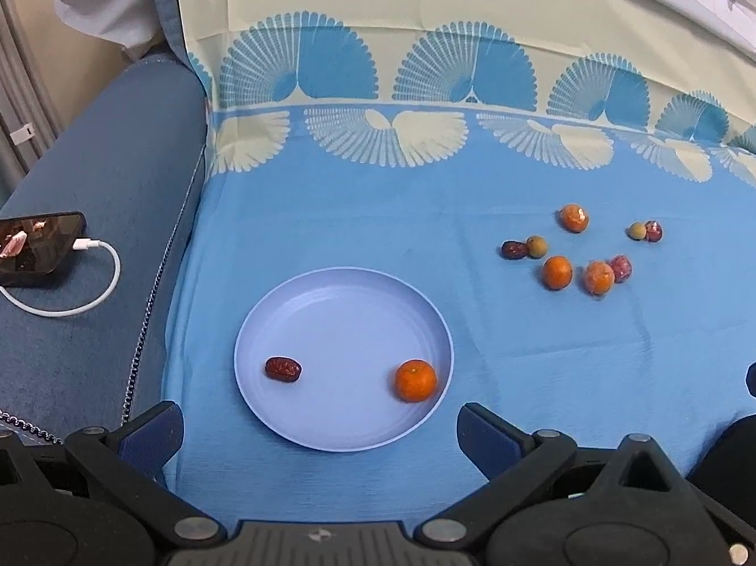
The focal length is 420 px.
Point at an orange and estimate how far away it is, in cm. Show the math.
Pixel: (415, 376)
Opposite edges: (394, 380), (437, 380)
Apparent size = 437 - 394 = 43 px
Physical size ≈ 3.7 cm
Depth = focal length × physical size / apparent size = 420 × 3.7 / 43 = 36.1 cm
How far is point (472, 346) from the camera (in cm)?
40.0
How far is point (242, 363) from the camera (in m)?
0.384
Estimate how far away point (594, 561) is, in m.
0.045
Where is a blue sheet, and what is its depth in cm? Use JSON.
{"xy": [654, 359], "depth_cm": 35.8}
